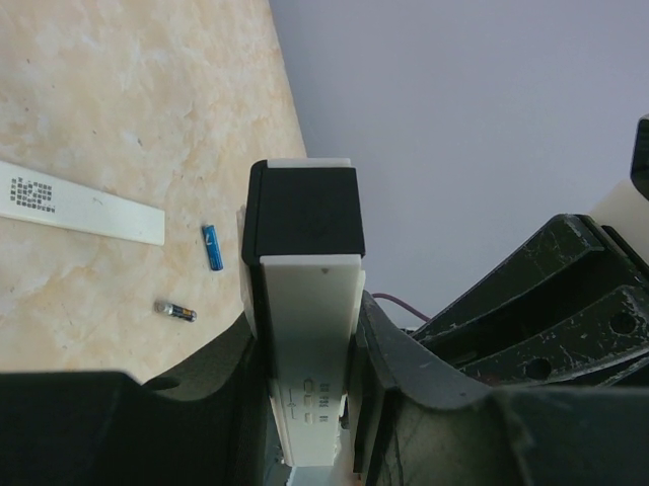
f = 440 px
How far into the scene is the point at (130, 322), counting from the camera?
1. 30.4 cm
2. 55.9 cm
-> 1. 30.4 cm
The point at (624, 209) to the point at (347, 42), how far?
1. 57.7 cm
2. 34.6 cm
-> 1. 57.7 cm
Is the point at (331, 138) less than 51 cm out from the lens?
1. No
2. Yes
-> 1. No
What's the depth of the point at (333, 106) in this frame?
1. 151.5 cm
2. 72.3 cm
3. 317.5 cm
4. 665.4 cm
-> 2. 72.3 cm
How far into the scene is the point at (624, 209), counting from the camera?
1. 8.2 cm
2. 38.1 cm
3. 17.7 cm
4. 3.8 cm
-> 3. 17.7 cm
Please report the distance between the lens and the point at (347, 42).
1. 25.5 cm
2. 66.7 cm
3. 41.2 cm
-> 2. 66.7 cm
